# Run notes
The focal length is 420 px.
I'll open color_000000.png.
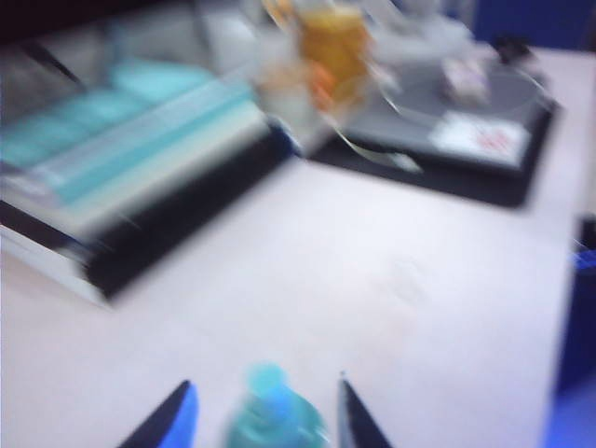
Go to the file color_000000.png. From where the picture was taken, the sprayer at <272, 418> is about 15.9 centimeters away.
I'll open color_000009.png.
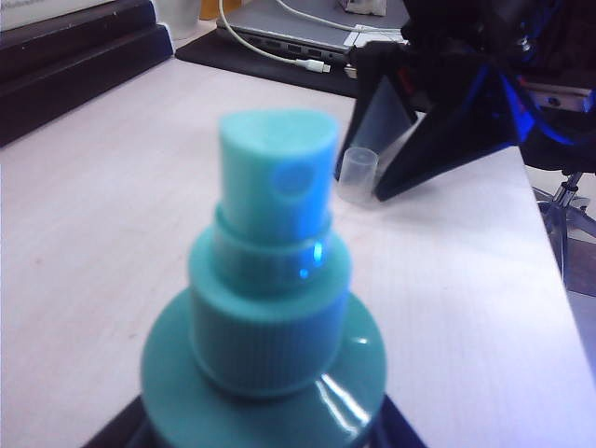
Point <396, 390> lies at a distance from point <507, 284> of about 8.7 centimeters.
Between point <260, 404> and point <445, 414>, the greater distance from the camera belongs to point <445, 414>.
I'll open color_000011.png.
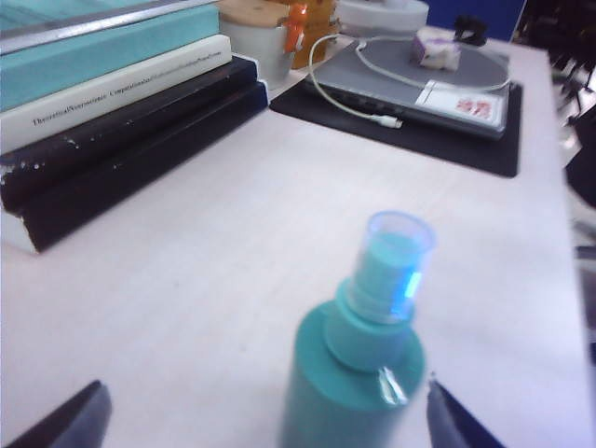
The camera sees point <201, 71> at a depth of 38.0 centimeters.
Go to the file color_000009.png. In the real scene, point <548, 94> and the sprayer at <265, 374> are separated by 21.3 centimeters, point to point.
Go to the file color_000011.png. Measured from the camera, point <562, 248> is 31.4 centimeters away.
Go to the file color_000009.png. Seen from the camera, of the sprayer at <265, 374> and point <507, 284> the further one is point <507, 284>.
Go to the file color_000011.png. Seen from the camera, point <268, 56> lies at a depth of 47.1 centimeters.
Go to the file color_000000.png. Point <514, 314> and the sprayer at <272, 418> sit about 22.9 centimeters from each other.
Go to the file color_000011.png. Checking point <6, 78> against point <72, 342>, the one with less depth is point <72, 342>.
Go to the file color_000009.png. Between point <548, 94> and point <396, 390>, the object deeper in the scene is point <548, 94>.
